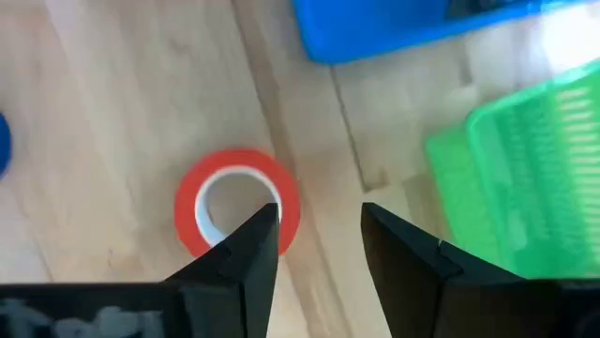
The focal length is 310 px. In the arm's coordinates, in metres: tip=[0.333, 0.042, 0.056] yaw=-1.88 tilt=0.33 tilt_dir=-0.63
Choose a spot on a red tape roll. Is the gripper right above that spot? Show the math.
Red tape roll: pixel (242, 161)
Spot straight below the gripper: (304, 193)
Offset right in the image ≈ -0.035 m
Offset up in the image ≈ 0.019 m
Image right, in the arm's axes = (cos(yaw), sin(yaw)) = (cos(-1.88), sin(-1.88)) = (-0.304, -0.953)
Image up, in the arm's axes = (-sin(yaw), cos(yaw)) = (0.953, -0.304)
Move = offset right × image right + offset up × image up = -0.035 × (-0.304, -0.953) + 0.019 × (0.953, -0.304) = (0.029, 0.028) m
New position = tip + move = (0.333, 0.042) + (0.029, 0.028) = (0.362, 0.070) m
Length of the move = √(0.029² + 0.028²) = 0.040 m
Lined up (within 0.02 m)? 0.040 ≥ 0.02, so no
